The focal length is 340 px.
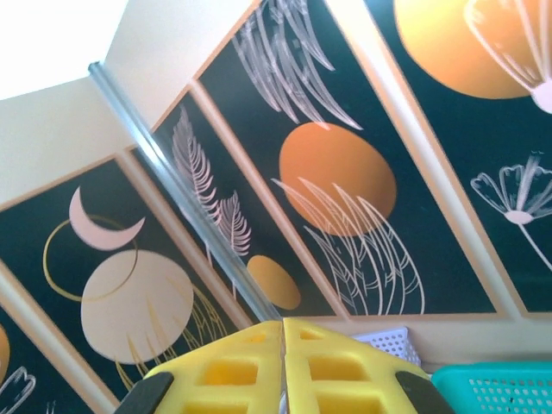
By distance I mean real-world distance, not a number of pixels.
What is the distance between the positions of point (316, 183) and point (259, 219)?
21.0 cm

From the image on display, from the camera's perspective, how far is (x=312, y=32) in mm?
487

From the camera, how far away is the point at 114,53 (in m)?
0.795

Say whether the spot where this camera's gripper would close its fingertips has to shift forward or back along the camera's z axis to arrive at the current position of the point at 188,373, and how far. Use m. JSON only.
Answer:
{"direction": "back", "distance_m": 0.030}

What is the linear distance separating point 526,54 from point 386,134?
0.184 m

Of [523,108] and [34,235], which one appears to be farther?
[34,235]

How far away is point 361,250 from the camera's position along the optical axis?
0.654m

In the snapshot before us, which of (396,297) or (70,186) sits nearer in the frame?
(396,297)

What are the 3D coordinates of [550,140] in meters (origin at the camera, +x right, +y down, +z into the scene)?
(0.317, -0.081, 0.389)

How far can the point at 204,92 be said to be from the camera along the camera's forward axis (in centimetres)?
68.3

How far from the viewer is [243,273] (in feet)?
3.101

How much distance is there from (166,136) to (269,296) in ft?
1.647

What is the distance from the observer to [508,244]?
1.571 ft

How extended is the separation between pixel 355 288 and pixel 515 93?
460 millimetres

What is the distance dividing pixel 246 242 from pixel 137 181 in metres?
0.314

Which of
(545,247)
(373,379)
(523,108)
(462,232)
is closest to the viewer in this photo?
(373,379)

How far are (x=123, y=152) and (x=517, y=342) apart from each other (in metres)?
0.907

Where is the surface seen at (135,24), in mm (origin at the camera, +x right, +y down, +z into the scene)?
(-290, -385, 699)

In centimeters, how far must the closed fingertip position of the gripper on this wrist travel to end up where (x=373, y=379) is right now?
3.6

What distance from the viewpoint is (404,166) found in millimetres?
511

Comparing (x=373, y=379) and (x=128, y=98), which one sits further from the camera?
(x=128, y=98)

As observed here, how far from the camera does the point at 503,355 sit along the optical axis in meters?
0.582

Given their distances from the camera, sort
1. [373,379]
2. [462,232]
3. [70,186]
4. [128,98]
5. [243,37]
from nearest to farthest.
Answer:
[373,379]
[462,232]
[243,37]
[70,186]
[128,98]

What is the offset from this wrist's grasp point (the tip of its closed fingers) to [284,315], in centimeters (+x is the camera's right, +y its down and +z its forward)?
(2.2, 25.9, 86.3)

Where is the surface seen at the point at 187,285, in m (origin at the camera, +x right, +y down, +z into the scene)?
(-0.225, 0.192, 0.869)

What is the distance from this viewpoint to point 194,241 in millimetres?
911

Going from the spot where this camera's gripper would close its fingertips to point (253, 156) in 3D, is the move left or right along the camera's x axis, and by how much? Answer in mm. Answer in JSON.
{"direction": "left", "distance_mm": 48}
